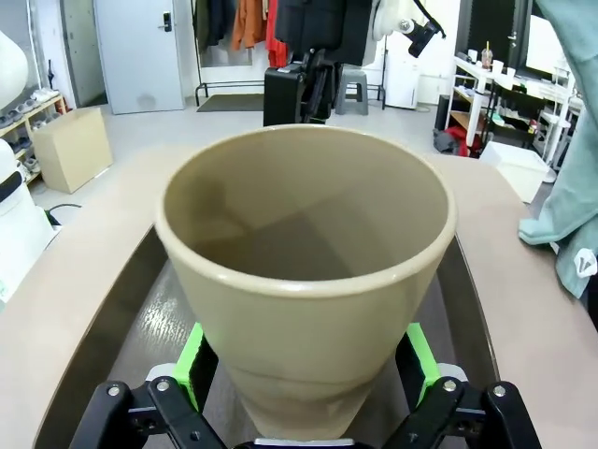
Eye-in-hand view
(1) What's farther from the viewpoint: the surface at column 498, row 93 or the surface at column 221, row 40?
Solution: surface at column 221, row 40
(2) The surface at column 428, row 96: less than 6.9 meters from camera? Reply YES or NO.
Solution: YES.
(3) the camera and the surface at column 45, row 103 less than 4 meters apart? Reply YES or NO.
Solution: YES.
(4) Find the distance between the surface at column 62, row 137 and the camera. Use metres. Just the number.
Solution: 1.92
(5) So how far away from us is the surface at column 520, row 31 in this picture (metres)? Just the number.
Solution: 2.90
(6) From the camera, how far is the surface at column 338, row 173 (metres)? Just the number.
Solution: 0.12
